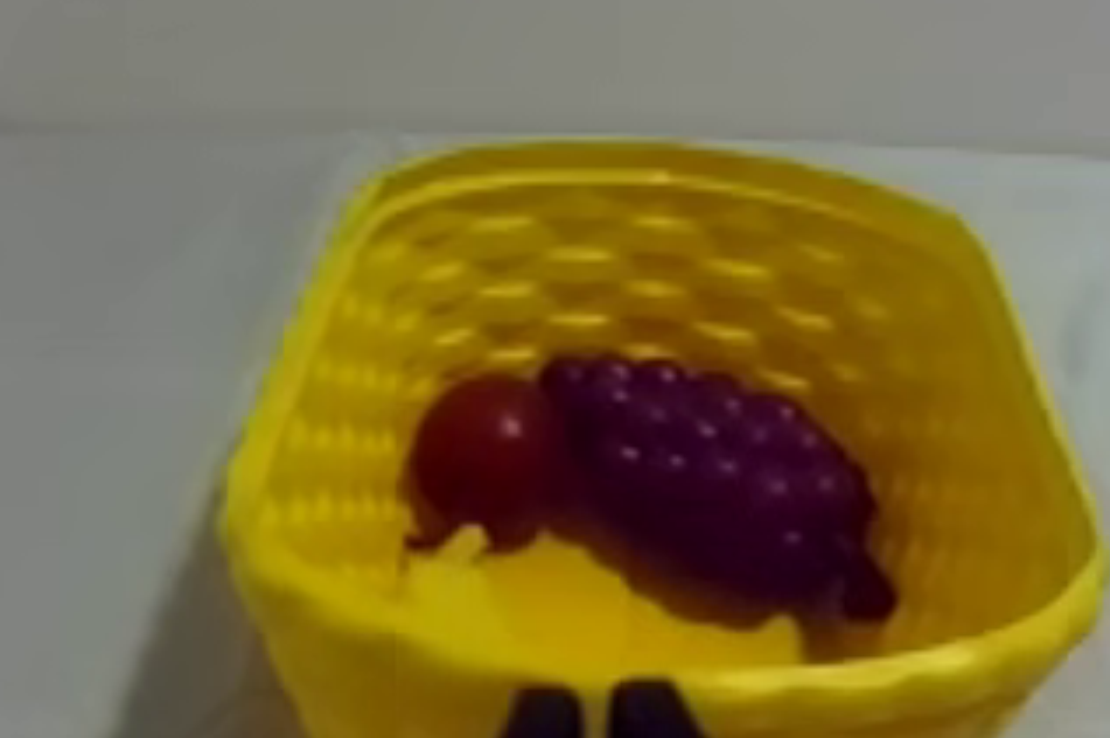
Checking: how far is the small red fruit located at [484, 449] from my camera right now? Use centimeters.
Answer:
It's 40.8 centimeters away.
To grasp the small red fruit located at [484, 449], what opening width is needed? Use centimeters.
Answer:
4.4 centimeters, roughly.
